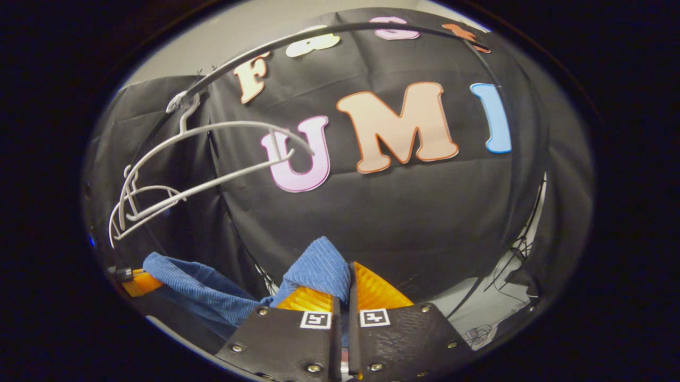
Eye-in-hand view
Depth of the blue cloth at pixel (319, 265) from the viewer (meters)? Close to 0.106 m.
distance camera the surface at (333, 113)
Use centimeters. That's 50.9 cm.
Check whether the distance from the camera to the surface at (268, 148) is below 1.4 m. Yes
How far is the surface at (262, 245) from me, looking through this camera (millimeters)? Roughly 801 mm from the viewpoint.
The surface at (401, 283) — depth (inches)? Looks like 27.1 in.
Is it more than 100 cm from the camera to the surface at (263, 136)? No
